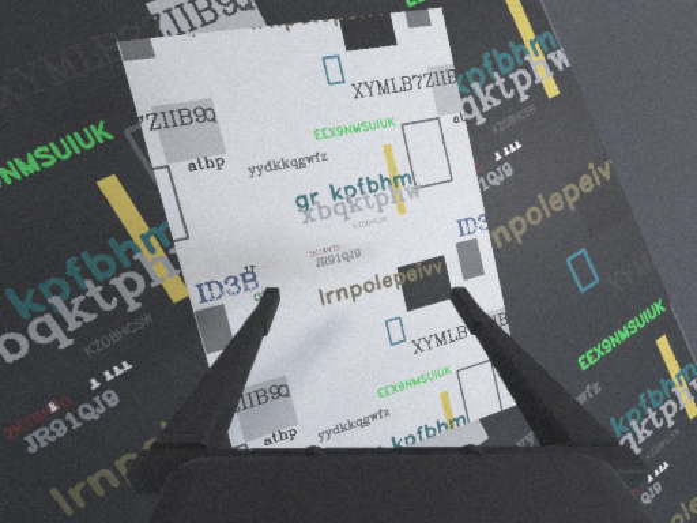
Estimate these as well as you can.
Prompt: Which has the lower depth value, pixel [345, 146] or pixel [571, 352]?
Response: pixel [345, 146]

Prompt: Say the depth of pixel [364, 64].
Response: 180 millimeters

Prompt: Depth of pixel [277, 150] from the viewer?
Response: 172 millimeters

